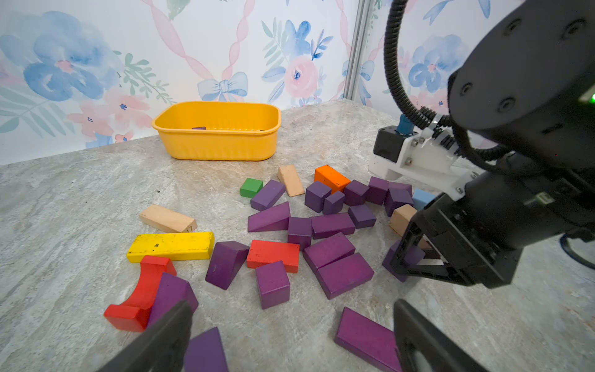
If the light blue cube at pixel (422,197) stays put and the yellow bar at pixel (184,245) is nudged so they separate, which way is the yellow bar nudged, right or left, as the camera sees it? Left.
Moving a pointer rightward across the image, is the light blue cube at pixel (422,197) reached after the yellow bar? Yes.
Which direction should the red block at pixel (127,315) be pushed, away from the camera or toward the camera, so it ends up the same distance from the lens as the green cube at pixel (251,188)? Away from the camera.
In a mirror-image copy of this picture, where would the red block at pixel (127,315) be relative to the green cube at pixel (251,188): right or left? Right.
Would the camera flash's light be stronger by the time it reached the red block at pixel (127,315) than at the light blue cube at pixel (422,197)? Yes.
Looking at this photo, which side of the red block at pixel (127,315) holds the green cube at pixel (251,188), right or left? Right.
